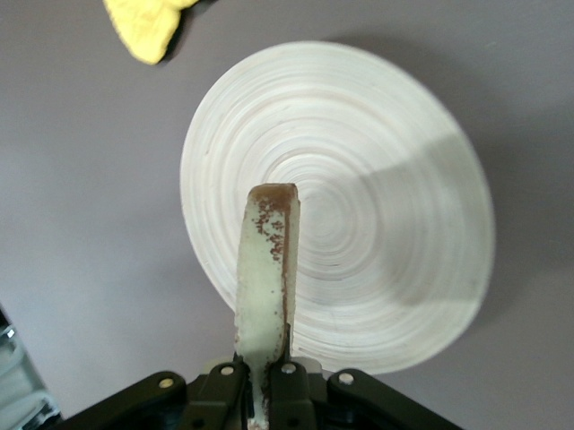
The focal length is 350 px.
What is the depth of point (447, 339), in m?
0.270
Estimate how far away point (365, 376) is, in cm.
11.2
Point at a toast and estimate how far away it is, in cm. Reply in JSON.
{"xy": [266, 269], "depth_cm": 12.2}
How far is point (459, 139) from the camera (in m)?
0.221
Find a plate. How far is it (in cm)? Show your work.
Position in the image: (395, 233)
Opposite edges: (199, 104), (480, 307)
Size in the image = sqrt((480 - 199)^2 + (307 - 104)^2) = 347 px
Actual size: about 29.0 cm
Depth = focal length * actual size / size in the image = 350 * 29.0 / 347 = 29.3 cm
